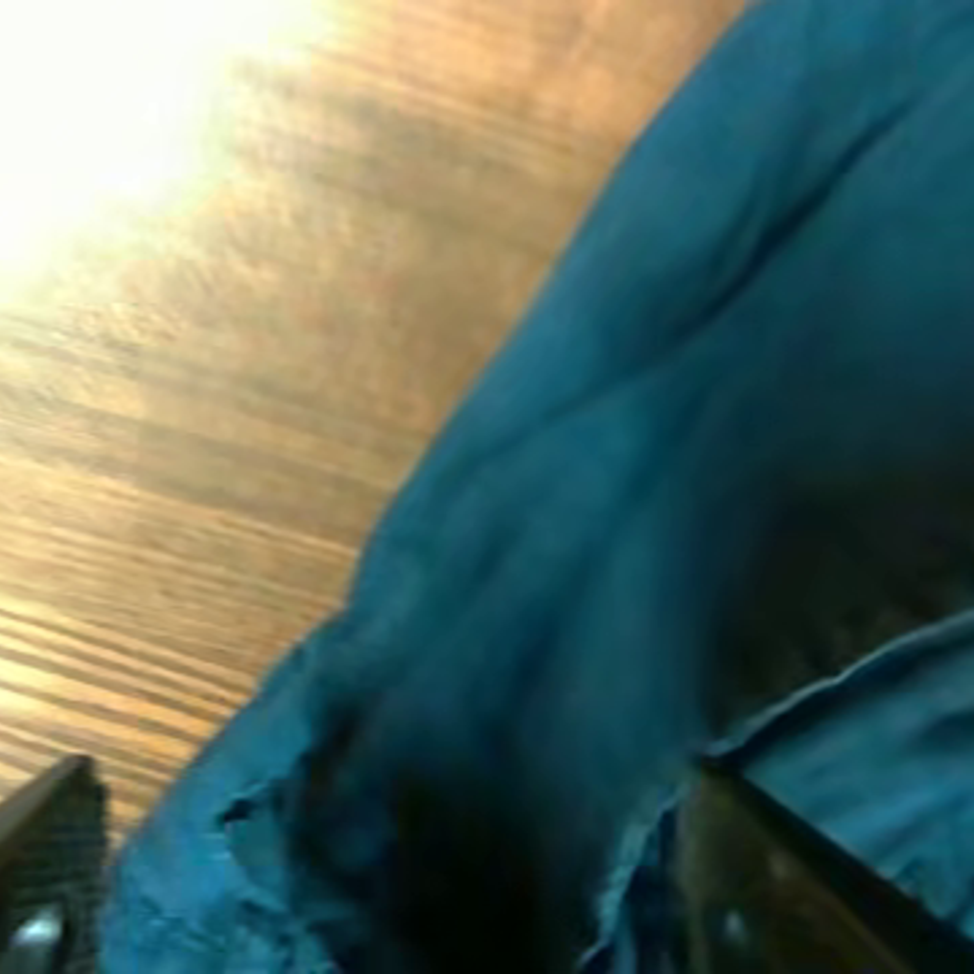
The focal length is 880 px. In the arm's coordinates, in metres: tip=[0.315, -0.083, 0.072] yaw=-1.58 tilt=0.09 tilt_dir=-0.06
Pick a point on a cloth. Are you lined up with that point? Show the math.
Cloth: at (859, 420)
Going straight down, the gripper lands at: (392, 499)
Gap right in the image: about 0.090 m
Gap up in the image: about 0.018 m
Image right, in the arm's axes = (cos(yaw), sin(yaw)) = (cos(-1.58), sin(-1.58)) = (-0.009, -1.000)
Image up, in the arm's axes = (-sin(yaw), cos(yaw)) = (1.000, -0.009)
Move = gap right * image right + gap up * image up = 0.090 * (-0.009, -1.000) + 0.018 * (1.000, -0.009) = (0.017, -0.090) m
Goal = tip + move = (0.315, -0.083) + (0.017, -0.090) = (0.332, -0.173) m
Distance to move = sqrt(0.017^2 + (-0.090)^2) = 0.092 m
Lined up (within 0.02 m)? 0.092 >= 0.02, so no
